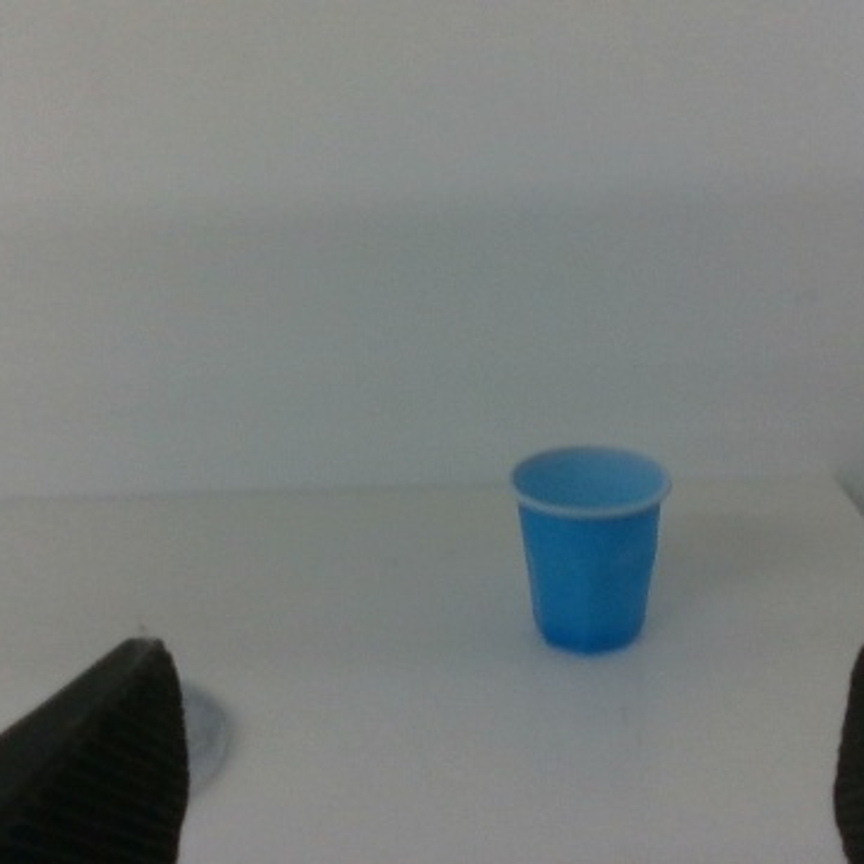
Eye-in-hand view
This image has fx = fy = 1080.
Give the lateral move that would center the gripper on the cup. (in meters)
right: 0.054 meters
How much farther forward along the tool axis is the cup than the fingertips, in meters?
0.305 meters
